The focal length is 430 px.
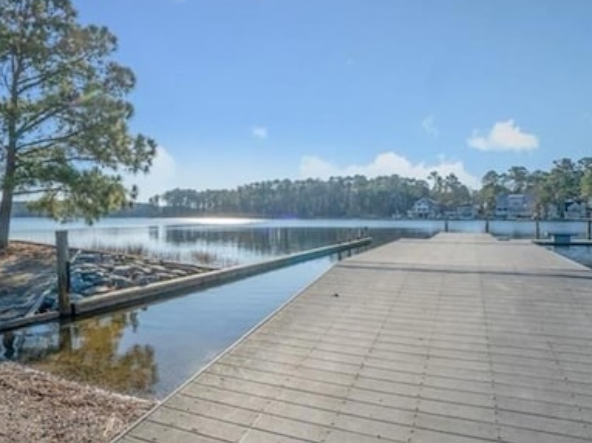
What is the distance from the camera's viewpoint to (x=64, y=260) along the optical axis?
689 centimetres

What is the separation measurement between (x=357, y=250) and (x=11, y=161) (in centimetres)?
1370

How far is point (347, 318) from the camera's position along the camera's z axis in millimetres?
4633

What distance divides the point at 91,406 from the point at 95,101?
1090 centimetres

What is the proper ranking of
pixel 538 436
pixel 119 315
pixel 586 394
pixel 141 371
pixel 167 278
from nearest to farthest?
pixel 538 436
pixel 586 394
pixel 141 371
pixel 119 315
pixel 167 278

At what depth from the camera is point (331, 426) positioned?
99.7 inches

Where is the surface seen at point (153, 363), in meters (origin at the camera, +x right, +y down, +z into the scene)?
(-1.75, 1.76, 5.23)

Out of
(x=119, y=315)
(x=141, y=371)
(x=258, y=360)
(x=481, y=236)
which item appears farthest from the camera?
(x=481, y=236)

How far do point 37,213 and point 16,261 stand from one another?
233cm

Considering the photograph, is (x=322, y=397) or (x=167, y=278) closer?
(x=322, y=397)

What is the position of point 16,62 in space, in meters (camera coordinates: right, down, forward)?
(-8.16, -4.63, 12.57)

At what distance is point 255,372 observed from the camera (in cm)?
333

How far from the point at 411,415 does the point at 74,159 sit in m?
12.7

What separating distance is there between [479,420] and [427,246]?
895 centimetres

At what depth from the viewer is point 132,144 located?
42.9 ft

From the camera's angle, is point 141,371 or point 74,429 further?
point 141,371

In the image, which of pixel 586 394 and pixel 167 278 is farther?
pixel 167 278

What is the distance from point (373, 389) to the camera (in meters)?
3.02

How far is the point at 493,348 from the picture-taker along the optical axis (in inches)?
146

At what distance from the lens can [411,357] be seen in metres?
3.58

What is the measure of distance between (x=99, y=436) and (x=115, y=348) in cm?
285

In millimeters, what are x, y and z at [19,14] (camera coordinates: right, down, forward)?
(-7896, -5902, 12316)

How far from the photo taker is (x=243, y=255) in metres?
17.0
